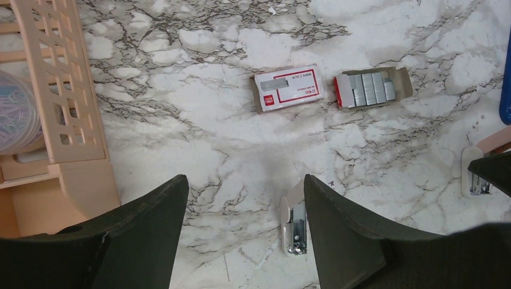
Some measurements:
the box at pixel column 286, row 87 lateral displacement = 3.7 cm right
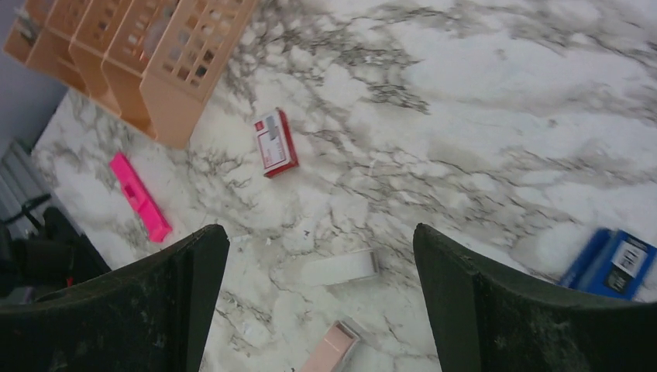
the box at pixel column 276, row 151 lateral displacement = 5.2 cm left
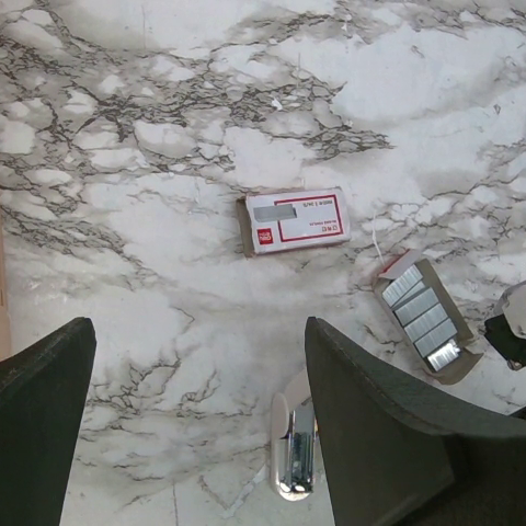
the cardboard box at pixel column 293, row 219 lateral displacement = 5.4 cm right
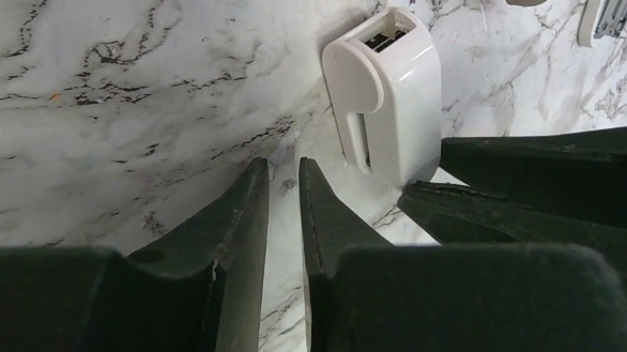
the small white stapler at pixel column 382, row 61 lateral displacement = 3.0 cm right
